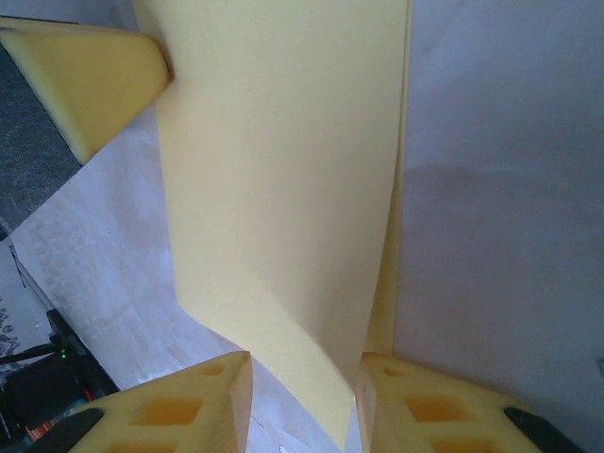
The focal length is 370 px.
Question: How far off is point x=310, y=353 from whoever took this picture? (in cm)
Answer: 11.4 centimetres.

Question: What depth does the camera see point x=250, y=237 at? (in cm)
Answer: 11.7 centimetres.

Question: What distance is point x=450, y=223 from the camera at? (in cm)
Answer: 7.0 centimetres.

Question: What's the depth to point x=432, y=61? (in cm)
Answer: 6.3 centimetres.

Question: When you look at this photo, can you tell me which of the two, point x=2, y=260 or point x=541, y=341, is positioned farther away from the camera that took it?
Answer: Point x=2, y=260.

